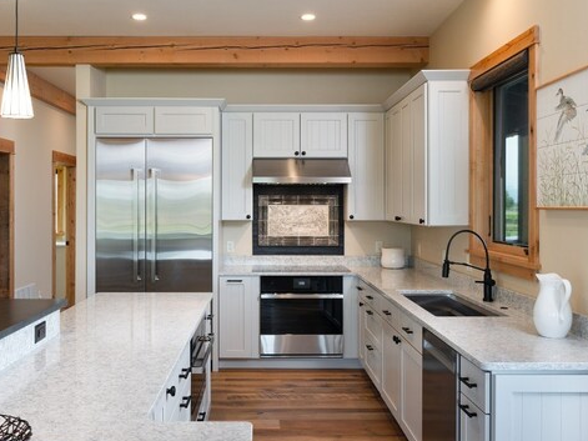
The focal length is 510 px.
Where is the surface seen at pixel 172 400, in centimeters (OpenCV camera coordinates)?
(-48, 71, 200)

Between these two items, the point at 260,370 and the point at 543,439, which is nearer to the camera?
the point at 543,439

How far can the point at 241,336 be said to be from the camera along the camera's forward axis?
14.9 ft

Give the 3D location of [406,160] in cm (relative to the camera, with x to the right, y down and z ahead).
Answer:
(89, -48, 412)

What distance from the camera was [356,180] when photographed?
4847 millimetres

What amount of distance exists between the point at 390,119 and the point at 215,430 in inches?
148

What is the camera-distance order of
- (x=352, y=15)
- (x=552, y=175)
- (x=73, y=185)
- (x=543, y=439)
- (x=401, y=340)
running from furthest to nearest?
(x=73, y=185) → (x=352, y=15) → (x=401, y=340) → (x=552, y=175) → (x=543, y=439)

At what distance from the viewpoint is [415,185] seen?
3903mm

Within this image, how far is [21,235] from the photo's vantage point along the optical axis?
235 inches

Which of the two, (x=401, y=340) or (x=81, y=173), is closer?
(x=401, y=340)

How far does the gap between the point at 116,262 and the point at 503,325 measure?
3202mm

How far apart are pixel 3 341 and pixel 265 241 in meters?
3.38

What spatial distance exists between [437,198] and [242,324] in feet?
6.68

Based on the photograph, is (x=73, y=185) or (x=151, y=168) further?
(x=73, y=185)

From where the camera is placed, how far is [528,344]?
223cm

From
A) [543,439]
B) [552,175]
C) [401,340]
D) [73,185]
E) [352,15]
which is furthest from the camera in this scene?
[73,185]

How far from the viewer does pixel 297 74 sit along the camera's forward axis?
511cm

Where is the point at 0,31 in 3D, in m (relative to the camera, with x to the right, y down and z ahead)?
(-2.57, -1.65, 4.33)

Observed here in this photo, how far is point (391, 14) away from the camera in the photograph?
408 centimetres

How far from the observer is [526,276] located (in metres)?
2.92

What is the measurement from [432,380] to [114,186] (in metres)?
3.14

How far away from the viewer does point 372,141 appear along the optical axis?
4.82 metres

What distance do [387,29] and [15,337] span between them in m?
3.78
